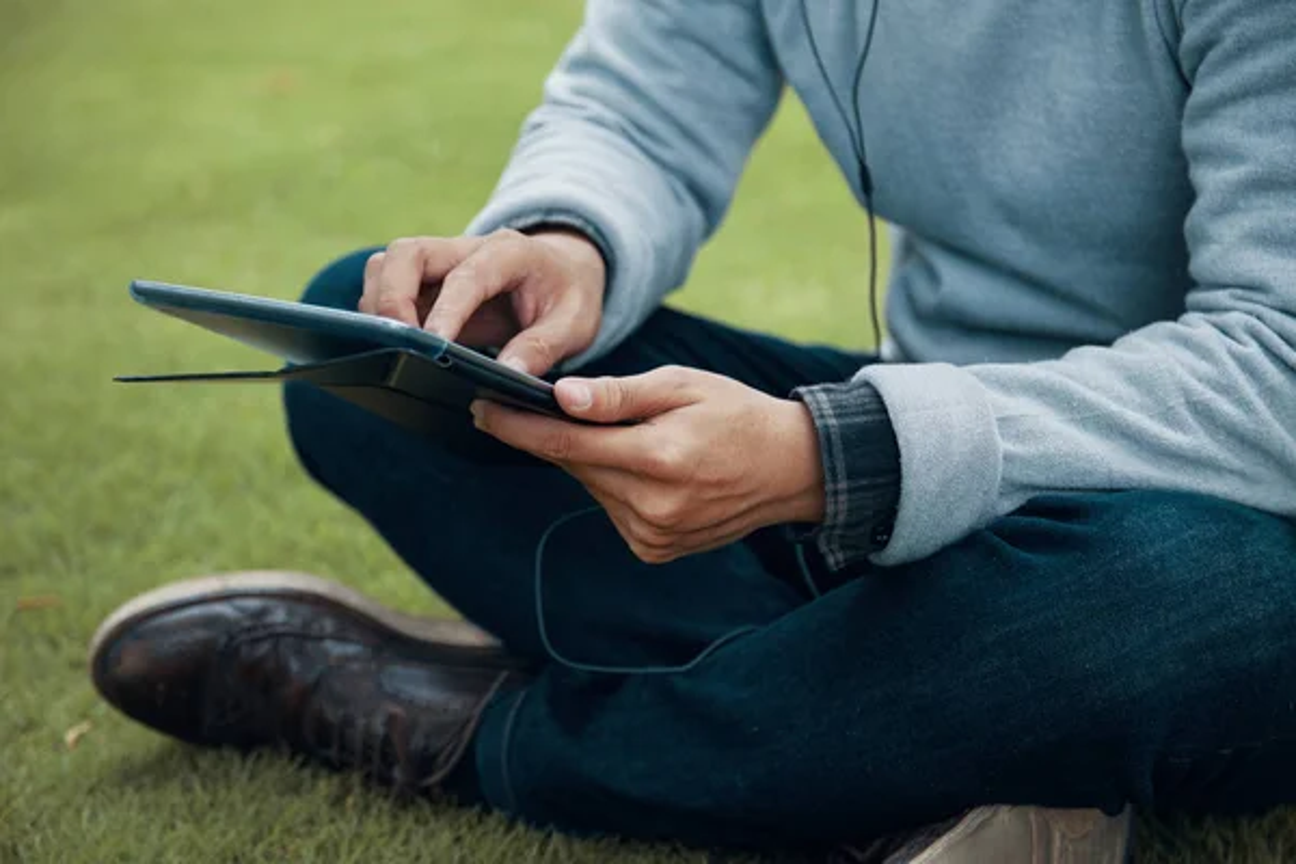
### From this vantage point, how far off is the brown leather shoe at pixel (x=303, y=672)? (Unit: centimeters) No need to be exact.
By my estimate, the brown leather shoe at pixel (x=303, y=672) is 154 cm from the camera.

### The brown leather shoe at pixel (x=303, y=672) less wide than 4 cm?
No

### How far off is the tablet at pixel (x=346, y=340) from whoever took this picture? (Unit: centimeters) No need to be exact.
The distance from the camera to the tablet at pixel (x=346, y=340) is 122 cm.

